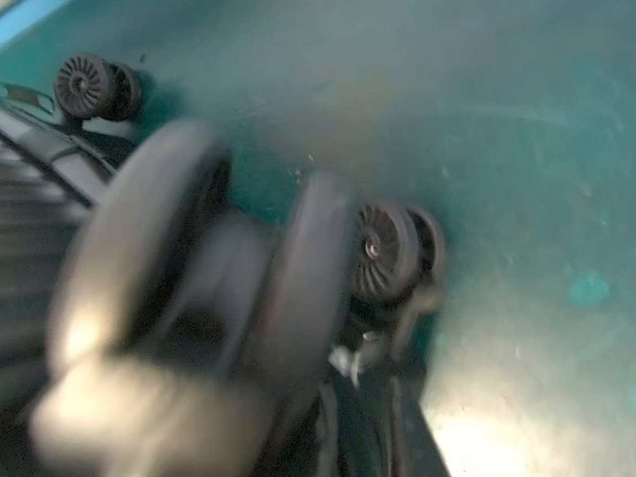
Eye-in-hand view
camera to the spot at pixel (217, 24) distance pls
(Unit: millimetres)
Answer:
Looks like 292 mm.
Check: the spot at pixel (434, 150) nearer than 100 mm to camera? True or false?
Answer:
False.
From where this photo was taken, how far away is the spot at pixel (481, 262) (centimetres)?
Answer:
Around 20.2 cm.
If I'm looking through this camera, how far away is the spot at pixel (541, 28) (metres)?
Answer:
Around 0.178 m.
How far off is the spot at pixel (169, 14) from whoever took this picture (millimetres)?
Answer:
Maybe 317 mm.
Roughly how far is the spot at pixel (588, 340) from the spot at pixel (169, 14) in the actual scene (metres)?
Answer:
roughly 0.372 m
